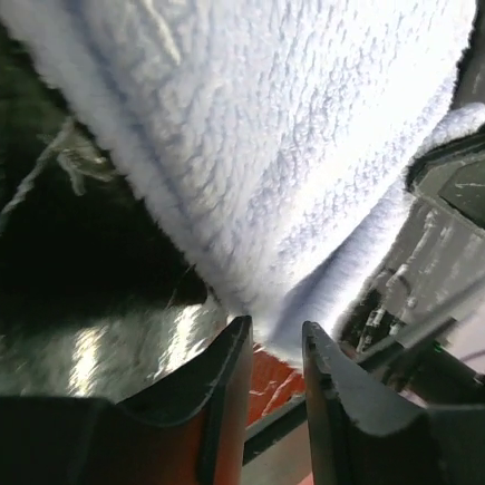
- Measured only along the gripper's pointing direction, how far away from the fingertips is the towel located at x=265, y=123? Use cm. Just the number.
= 1.5
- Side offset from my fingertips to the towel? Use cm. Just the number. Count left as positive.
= 0.2
